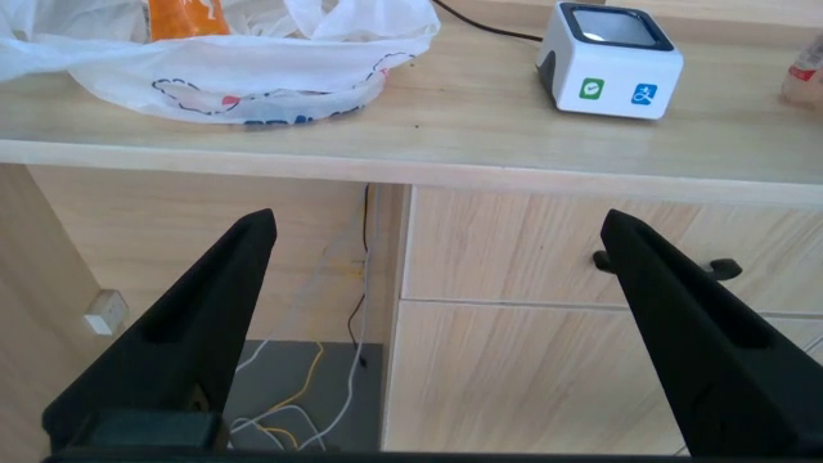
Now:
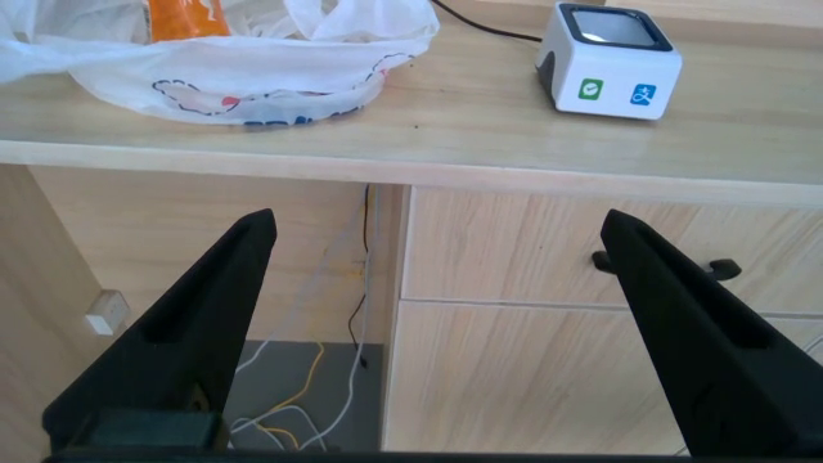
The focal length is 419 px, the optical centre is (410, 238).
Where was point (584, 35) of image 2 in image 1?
[585, 34]
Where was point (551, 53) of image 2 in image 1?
[551, 52]
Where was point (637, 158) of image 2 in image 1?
[638, 158]
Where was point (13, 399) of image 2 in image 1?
[12, 399]
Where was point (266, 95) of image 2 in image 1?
[267, 95]
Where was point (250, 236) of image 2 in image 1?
on the gripper
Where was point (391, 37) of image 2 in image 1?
[391, 37]
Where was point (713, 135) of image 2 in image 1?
[713, 135]
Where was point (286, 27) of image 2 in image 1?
[286, 26]
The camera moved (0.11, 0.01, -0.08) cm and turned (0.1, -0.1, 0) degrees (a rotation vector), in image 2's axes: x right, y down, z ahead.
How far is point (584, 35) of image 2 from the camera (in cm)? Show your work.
Same point in image 1: (585, 34)
Lens distortion: small
With the camera's turn undone = (585, 34) rotated by (-0.1, 0.1, 0) degrees = (586, 35)
Parallax in x = 586 − 584 = 2 px, too small to triangulate
Estimated depth ≈ 34.8 cm
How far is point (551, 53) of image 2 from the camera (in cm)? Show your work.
Same point in image 1: (551, 52)
Lens distortion: small
With the camera's turn undone = (551, 52) rotated by (-0.1, 0.1, 0) degrees = (552, 53)
Parallax in x = 552 − 551 = 1 px, too small to triangulate
Estimated depth ≈ 37.7 cm
